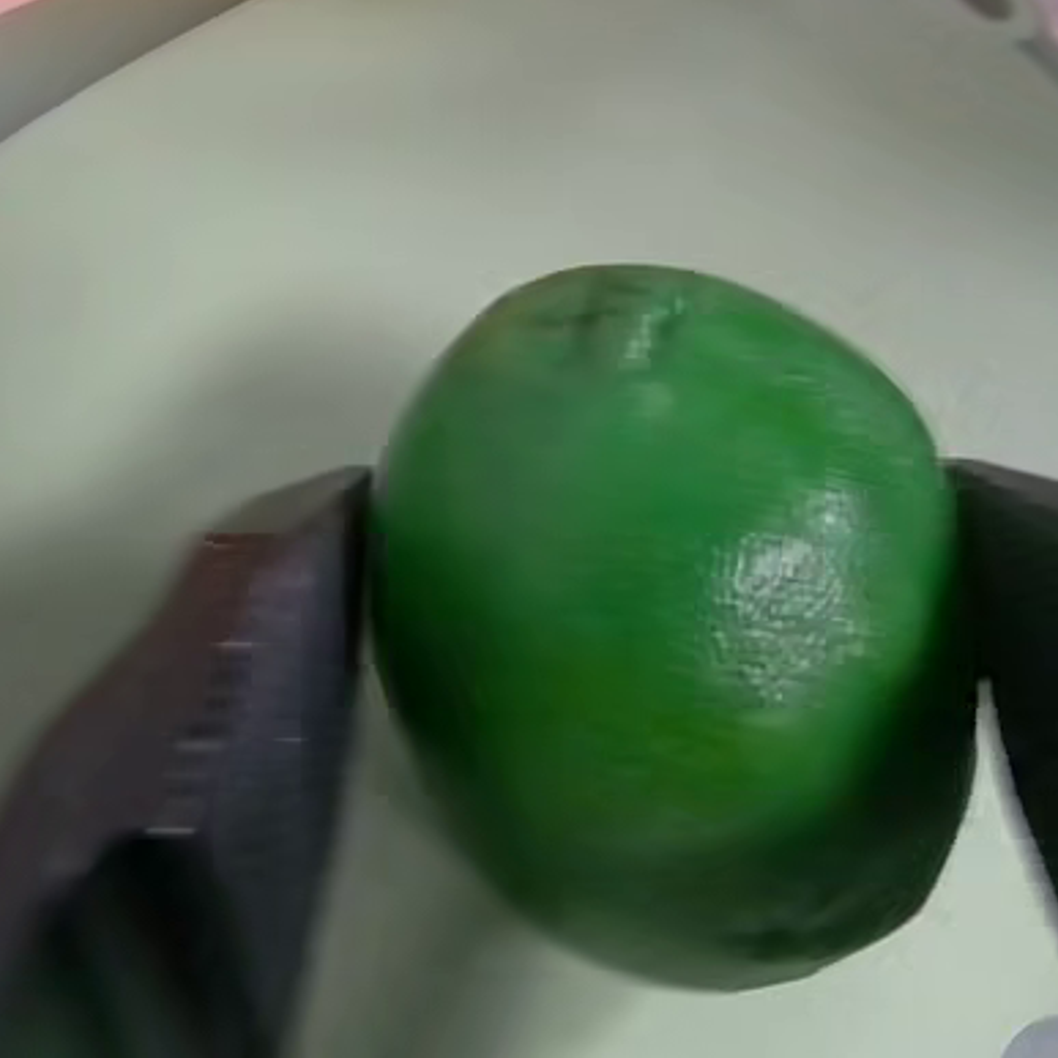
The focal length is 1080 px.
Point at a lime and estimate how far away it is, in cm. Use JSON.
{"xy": [676, 621], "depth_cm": 7.7}
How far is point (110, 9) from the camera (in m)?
0.17
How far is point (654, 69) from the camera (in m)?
0.21
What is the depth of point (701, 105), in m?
0.20
